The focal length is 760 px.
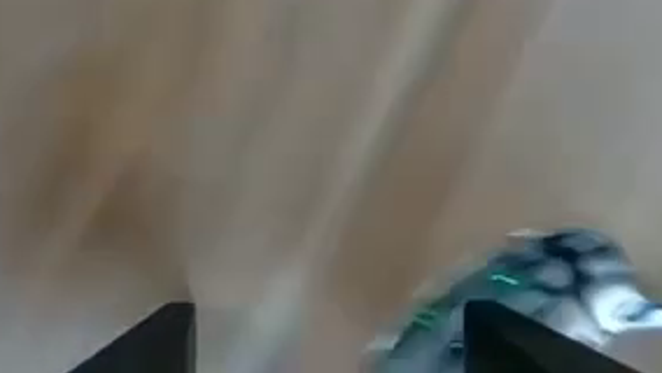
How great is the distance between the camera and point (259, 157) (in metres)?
0.10

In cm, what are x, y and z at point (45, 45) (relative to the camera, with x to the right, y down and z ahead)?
(-3.5, -1.7, 9.1)

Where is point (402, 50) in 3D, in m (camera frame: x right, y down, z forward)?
(0.009, -0.019, 0.105)

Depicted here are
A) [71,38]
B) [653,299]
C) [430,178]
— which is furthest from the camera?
[653,299]

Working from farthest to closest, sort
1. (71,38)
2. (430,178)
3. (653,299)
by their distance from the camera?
(653,299) → (430,178) → (71,38)

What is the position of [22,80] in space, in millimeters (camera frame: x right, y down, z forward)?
(-38, -13, 91)

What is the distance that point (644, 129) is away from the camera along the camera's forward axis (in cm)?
12.2

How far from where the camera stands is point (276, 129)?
4.09 inches

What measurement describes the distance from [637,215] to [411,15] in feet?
0.18

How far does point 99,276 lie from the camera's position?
104 millimetres

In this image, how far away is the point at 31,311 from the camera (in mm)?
103

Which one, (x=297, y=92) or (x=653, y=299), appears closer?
(x=297, y=92)

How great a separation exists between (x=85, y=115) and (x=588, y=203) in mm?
80

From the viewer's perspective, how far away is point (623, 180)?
125mm

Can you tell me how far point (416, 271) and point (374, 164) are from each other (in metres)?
0.02

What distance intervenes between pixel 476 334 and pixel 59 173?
60 millimetres

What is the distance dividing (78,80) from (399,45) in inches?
1.69

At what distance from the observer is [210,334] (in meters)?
0.11

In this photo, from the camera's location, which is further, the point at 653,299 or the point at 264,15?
the point at 653,299

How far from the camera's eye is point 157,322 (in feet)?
0.31

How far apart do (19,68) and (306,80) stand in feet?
0.12

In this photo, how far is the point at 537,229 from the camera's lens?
0.407ft

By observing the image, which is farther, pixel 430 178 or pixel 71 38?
pixel 430 178
